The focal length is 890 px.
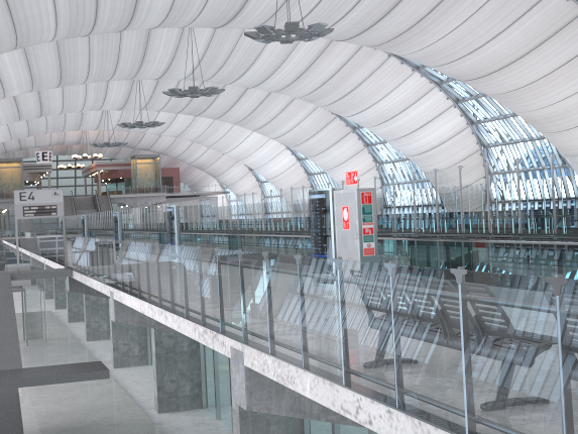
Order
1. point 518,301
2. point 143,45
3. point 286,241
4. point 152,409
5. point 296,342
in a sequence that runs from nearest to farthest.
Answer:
point 518,301 < point 296,342 < point 286,241 < point 152,409 < point 143,45

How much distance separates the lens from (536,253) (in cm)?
1281

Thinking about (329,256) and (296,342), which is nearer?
(296,342)

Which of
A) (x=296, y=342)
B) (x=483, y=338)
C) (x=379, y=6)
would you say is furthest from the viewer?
(x=379, y=6)

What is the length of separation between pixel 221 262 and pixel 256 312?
144 centimetres

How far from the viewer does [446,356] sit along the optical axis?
5.79 m

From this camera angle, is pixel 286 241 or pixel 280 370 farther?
pixel 286 241

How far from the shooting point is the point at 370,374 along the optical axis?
22.7ft

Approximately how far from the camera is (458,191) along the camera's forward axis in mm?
17684

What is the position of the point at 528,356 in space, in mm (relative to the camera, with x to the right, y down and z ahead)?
(1304, 763, 4947)

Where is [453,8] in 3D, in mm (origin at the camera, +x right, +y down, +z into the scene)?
(8597, -10913, 47120)

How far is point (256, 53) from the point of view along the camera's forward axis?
6264cm

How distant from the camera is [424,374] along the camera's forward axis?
240 inches

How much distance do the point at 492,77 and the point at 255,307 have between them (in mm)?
45524

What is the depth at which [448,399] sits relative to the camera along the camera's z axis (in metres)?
5.80

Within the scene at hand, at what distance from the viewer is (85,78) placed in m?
62.7

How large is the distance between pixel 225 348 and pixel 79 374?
11037mm

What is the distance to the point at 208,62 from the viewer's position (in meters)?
63.2

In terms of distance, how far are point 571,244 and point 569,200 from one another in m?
2.62

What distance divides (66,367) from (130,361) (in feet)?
59.6

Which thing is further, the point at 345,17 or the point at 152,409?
the point at 345,17

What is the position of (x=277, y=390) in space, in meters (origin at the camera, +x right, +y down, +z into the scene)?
(-0.13, 2.00, 10.35)

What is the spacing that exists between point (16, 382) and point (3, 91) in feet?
143
